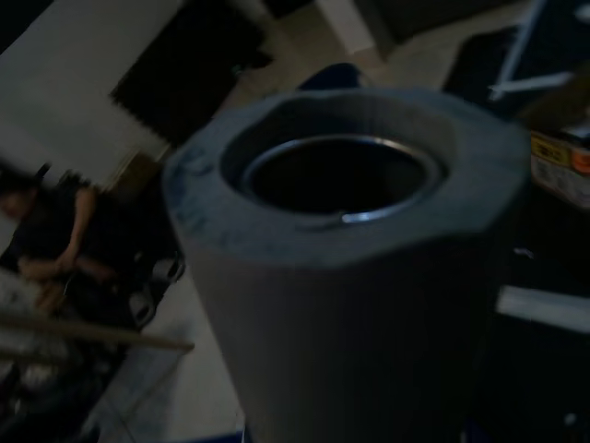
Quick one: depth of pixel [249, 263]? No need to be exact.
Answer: 6 cm
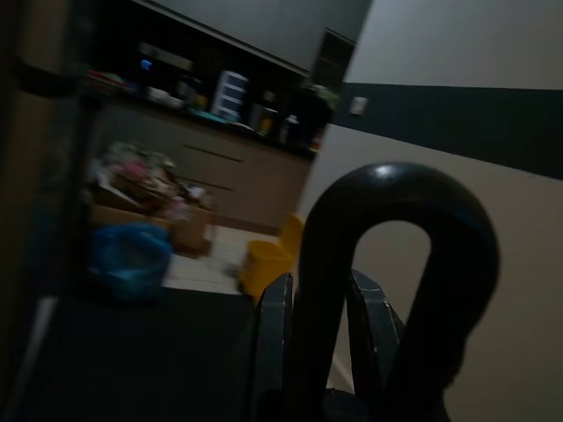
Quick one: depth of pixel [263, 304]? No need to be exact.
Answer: 9 cm
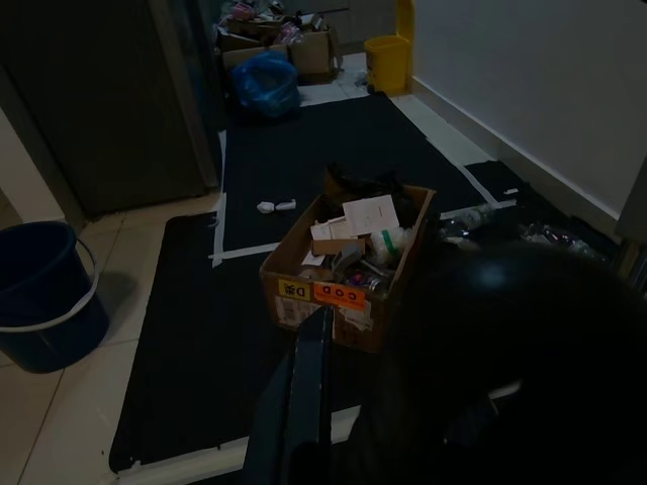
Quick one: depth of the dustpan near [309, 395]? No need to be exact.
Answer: 8 cm
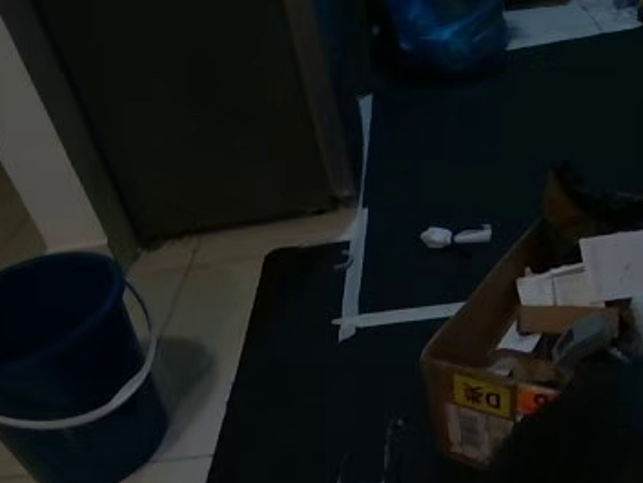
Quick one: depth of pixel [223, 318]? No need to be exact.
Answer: 143 cm
